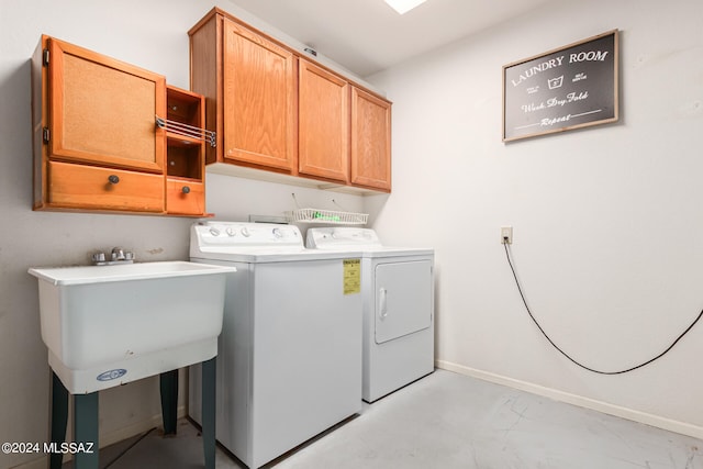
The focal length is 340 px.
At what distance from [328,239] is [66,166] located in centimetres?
158

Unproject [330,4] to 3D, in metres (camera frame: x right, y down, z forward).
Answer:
(-0.14, -1.48, 2.16)

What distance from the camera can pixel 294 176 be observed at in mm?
2191

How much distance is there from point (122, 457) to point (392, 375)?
58.2 inches

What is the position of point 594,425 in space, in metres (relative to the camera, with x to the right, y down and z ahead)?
(1.32, 1.03, 1.81)

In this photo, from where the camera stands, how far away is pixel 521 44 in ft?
7.41

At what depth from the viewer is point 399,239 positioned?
2.94 metres

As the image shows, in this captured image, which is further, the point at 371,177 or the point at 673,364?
the point at 371,177

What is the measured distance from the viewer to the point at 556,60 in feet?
6.91

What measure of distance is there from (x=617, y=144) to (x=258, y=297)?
84.1 inches

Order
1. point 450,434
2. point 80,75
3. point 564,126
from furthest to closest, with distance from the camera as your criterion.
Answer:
point 564,126, point 450,434, point 80,75

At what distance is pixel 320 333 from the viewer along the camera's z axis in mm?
1701

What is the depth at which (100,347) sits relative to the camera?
1.08 m

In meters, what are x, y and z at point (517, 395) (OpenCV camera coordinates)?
(1.08, 1.04, 2.17)

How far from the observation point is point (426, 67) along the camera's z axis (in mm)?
2746

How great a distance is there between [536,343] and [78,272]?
2.55 metres

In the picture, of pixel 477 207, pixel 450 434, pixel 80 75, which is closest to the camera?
pixel 80 75

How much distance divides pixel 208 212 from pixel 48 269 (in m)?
0.80

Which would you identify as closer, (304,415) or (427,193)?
(304,415)

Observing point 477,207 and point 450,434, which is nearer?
point 450,434

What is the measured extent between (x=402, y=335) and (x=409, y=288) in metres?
0.32

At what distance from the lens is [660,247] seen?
1.80 m

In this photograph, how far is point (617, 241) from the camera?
6.32ft
